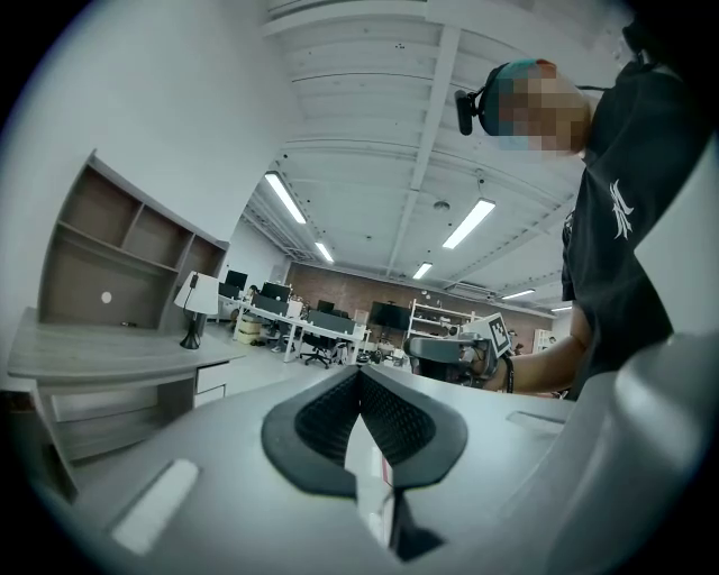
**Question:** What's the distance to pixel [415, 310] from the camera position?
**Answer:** The camera is 476.6 cm from pixel [415, 310].

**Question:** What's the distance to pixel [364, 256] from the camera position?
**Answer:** The camera is 465.9 cm from pixel [364, 256].

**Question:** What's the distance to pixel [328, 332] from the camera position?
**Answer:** The camera is 263.2 cm from pixel [328, 332].

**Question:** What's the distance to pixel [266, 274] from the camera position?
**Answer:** The camera is 474.7 cm from pixel [266, 274].

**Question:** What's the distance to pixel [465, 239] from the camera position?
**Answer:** The camera is 279.6 cm from pixel [465, 239].

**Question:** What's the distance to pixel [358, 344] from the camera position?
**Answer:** The camera is 265.1 cm from pixel [358, 344].

